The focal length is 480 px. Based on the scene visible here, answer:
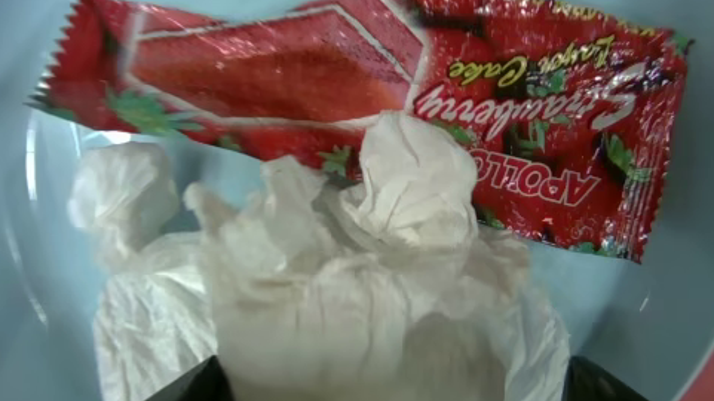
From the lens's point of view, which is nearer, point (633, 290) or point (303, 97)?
point (303, 97)

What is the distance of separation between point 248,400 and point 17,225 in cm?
6.7

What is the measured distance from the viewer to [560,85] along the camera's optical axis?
0.343 ft

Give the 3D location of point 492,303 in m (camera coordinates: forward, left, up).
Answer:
(0.089, -0.026, -0.019)

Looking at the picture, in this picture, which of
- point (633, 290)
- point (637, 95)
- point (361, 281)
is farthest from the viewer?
point (633, 290)

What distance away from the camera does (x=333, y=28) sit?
0.333 ft

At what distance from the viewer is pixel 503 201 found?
4.37 inches

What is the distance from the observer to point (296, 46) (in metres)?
0.103

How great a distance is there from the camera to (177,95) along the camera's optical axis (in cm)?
10.3

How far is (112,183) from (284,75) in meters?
0.041

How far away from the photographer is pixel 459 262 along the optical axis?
8.9cm

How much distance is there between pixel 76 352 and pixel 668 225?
0.485 ft

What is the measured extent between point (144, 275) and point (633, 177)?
0.113 metres

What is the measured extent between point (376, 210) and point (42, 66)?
0.243 ft

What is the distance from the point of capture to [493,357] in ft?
0.289

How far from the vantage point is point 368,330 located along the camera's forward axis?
8.1cm

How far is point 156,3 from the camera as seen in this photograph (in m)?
0.103

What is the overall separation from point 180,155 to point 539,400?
0.097m

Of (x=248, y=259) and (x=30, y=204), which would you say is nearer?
(x=248, y=259)

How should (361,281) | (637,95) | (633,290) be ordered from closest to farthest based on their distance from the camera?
(361,281), (637,95), (633,290)

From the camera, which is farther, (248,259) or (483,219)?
(483,219)

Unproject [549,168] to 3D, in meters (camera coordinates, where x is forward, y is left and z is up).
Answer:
(0.109, -0.045, 0.007)

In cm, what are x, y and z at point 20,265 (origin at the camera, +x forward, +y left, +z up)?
(11.1, 7.3, -1.4)
